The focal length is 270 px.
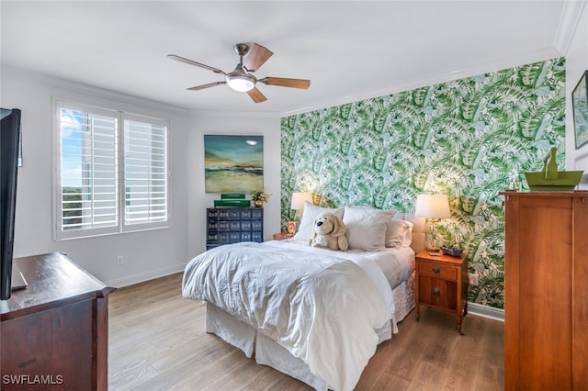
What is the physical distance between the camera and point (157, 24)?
214 centimetres

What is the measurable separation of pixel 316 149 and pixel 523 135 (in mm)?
2514

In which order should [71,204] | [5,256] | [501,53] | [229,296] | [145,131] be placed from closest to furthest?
[5,256]
[229,296]
[501,53]
[71,204]
[145,131]

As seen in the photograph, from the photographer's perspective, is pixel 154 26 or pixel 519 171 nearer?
pixel 154 26

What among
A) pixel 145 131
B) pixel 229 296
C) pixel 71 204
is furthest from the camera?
pixel 145 131

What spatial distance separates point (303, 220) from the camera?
11.7 ft

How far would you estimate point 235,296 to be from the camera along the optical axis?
2117 millimetres

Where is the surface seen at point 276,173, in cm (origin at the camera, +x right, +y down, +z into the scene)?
(-31, -39, 475)

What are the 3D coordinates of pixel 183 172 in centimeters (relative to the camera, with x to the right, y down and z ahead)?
(-183, -39, 448)

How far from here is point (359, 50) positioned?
100 inches

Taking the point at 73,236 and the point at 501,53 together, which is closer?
the point at 501,53

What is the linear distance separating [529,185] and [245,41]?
7.95ft

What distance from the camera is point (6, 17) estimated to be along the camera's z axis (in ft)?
6.69

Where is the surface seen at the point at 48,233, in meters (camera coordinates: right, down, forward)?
(-2.88, 0.45, 3.19)

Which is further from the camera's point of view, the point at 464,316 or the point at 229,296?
the point at 464,316

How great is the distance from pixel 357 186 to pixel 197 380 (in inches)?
114

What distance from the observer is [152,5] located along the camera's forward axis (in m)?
1.93

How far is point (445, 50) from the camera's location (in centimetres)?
258

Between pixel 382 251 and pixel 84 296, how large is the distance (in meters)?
2.49

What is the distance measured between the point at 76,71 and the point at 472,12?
152 inches

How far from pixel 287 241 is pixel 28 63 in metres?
3.31

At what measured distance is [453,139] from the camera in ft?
10.1

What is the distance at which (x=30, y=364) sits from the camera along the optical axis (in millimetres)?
895
